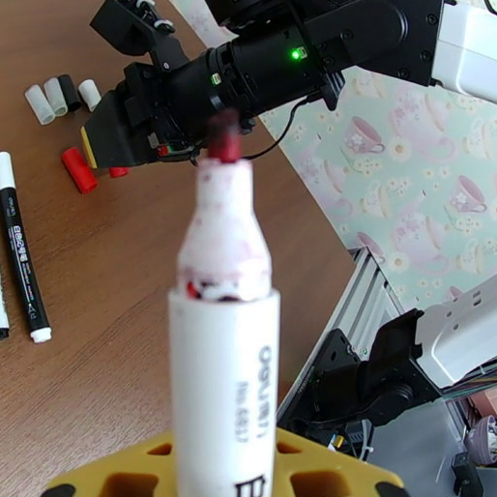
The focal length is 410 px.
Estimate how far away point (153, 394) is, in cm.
29.2
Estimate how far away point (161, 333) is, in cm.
32.2
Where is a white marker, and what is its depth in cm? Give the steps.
Pixel: (225, 305)
Edge pixels: (170, 326), (277, 326)
Span in pixels = 277 − 170 = 107 px
True span ≈ 1.3 cm
Depth = focal length × true span / span in pixels = 410 × 1.3 / 107 = 5.0 cm
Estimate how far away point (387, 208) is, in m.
0.616
